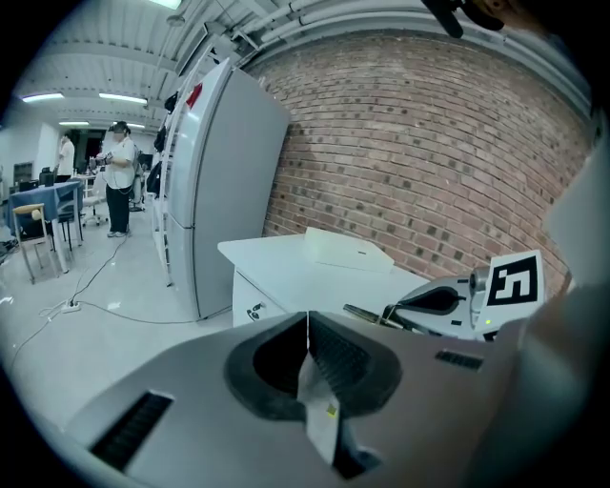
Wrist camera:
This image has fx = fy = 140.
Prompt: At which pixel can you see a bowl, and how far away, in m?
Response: Can't see any bowl

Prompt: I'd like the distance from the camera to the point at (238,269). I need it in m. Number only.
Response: 0.322

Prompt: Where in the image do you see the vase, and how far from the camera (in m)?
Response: Vase not found

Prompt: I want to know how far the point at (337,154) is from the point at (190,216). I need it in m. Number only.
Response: 0.857

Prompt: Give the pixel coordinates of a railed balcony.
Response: Railed balcony not found

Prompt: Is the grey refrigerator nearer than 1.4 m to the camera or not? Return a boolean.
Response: True

